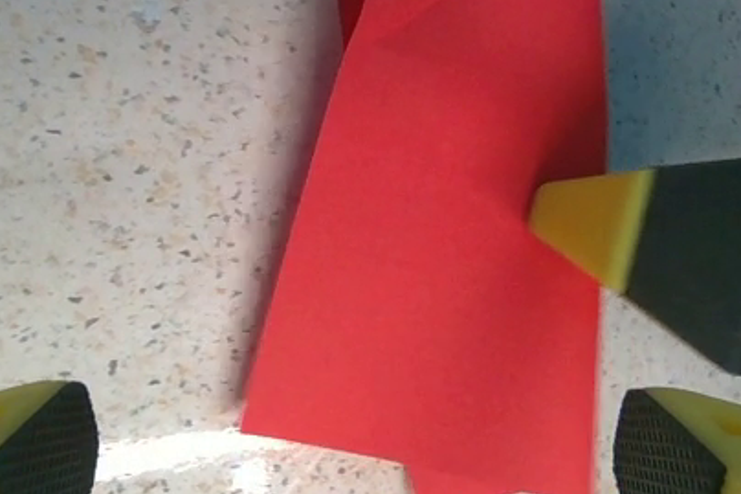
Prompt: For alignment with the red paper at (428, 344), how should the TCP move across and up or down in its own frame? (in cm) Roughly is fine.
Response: right: 2 centimeters, down: 8 centimeters

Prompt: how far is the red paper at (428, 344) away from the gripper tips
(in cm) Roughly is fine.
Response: 14 centimeters

